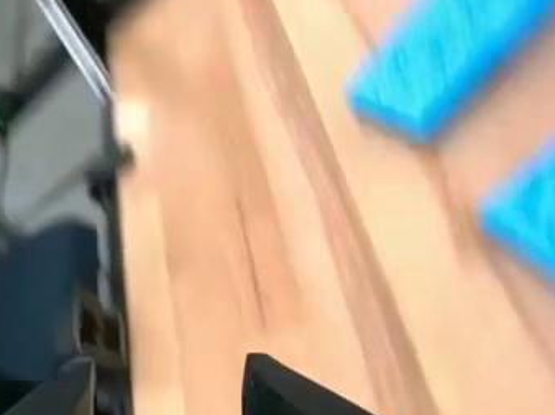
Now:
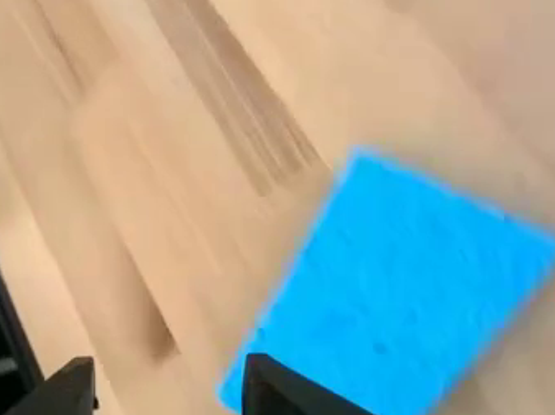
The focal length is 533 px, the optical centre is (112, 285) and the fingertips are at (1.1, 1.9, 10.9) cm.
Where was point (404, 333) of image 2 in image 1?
out of view
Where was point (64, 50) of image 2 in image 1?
[258, 287]
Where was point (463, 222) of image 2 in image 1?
out of view
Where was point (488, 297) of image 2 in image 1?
out of view
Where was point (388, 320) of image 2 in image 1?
out of view
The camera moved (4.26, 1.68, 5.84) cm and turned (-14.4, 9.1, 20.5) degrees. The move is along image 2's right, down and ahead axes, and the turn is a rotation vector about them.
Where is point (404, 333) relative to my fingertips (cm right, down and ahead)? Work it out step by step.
In image 1: out of view, so can't triangulate
Depth ≈ 15.4 cm
Right of the camera = (x - centre x) * depth / focal length = (404 - 112) * 15.4 / 533 = 8.4 cm
Down from the camera = (y - centre y) * depth / focal length = (333 - 285) * 15.4 / 533 = 1.4 cm
From the fingertips = (right, down, depth) - fingertips = (8.4, 1.4, 15.4) - (1.1, 1.9, 10.9) = (7.3, -0.5, 4.5) cm
Between the fingers? no
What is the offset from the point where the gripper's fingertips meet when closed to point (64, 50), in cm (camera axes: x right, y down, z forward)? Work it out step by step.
In image 1: (258, 287)
Lens distortion: small
Corrected for the turn = (258, 287) rotated by (14.4, -9.1, -20.5) degrees = (143, 117)
Disparity in x = 143 - 64 = 79 px
Pixels from centre = 143 - 112 = 31 px
Depth = (focal length * move right - pixels from centre * move ahead) / disparity = (533 * 4.26 - 31 * 5.84) / 79 = (2270.58 - 181.04) / 79 = 2089.54 / 79 = 26.4 cm
Right of the camera = (x - centre x) * depth / focal length = (64 - 112) * 26.4 / 533 = -2.4 cm
Down from the camera = (y - centre y) * depth / focal length = (50 - 285) * 26.4 / 533 = -11.6 cm
From the fingertips = (right, down, depth) - fingertips = (-2.4, -11.6, 26.4) - (1.1, 1.9, 10.9) = (-3.5, -13.5, 15.5) cm
Between the fingers? no
